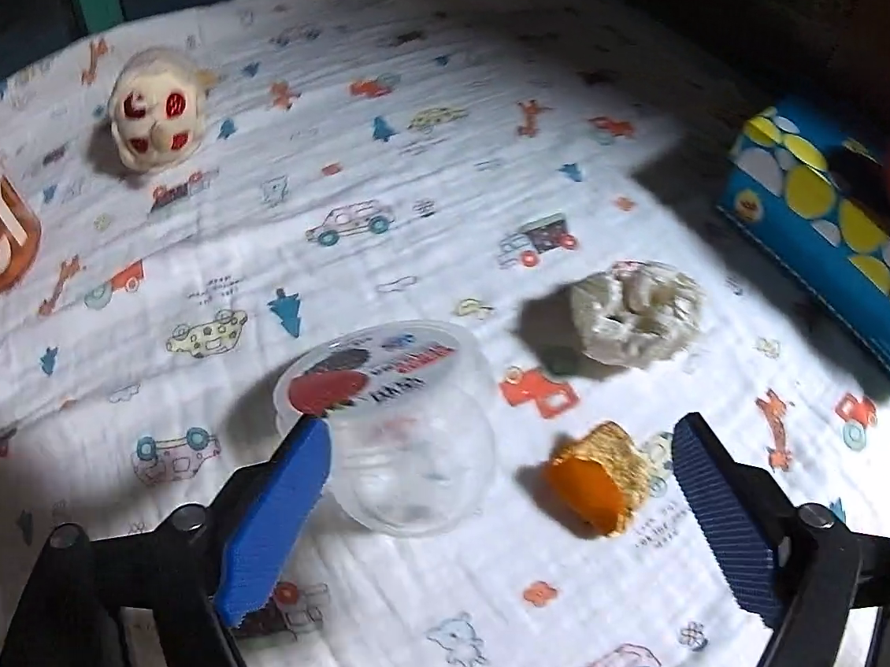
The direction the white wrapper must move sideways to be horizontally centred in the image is left.
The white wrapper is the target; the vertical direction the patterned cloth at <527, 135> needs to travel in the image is down.
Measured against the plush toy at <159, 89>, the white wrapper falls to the right in the image.
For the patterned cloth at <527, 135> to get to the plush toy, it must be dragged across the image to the left.
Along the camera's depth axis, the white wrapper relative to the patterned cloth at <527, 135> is closer.
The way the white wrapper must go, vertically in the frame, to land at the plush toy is up.
